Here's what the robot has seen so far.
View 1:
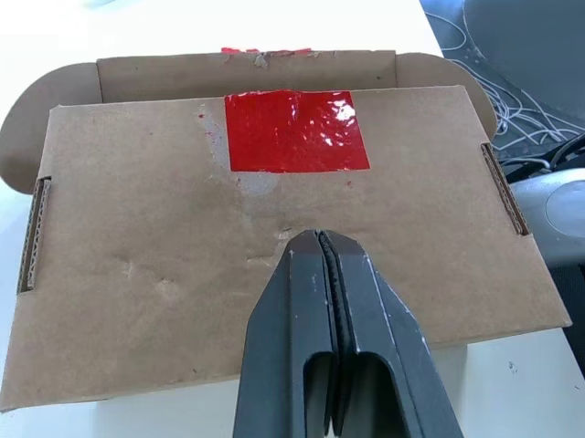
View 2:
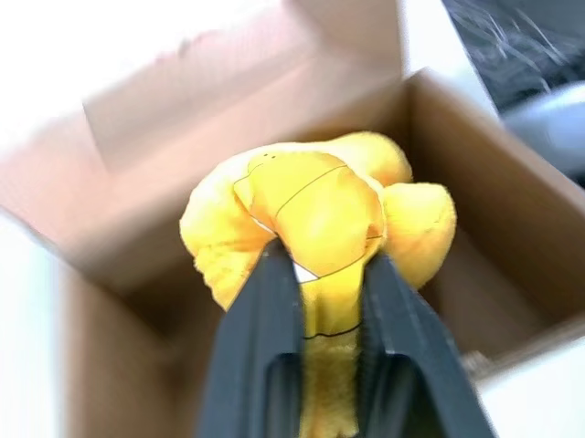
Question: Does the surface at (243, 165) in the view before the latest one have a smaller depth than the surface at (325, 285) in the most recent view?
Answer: no

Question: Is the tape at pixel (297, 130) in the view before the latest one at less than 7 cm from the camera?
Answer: no

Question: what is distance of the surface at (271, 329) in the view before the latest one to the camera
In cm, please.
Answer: 6.8

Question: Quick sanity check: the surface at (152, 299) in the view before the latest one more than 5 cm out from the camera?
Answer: yes

